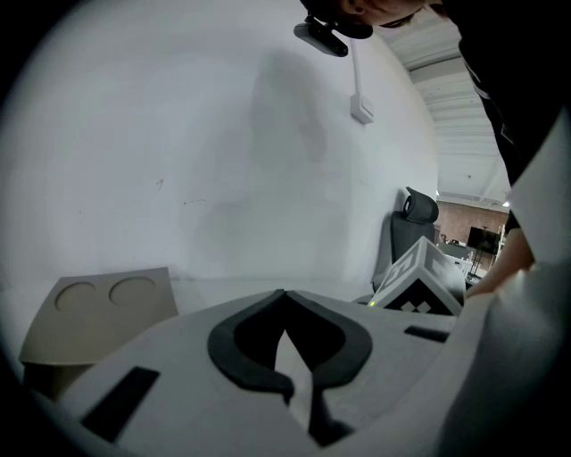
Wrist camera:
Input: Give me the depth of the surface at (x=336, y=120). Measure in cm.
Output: 34.4 cm
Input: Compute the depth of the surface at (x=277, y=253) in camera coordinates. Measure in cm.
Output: 35.4 cm
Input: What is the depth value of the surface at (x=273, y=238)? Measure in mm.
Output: 340 mm
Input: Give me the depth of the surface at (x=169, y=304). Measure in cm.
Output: 14.1 cm
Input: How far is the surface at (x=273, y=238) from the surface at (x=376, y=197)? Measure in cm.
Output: 48.3 cm
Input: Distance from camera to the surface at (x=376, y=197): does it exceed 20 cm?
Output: Yep
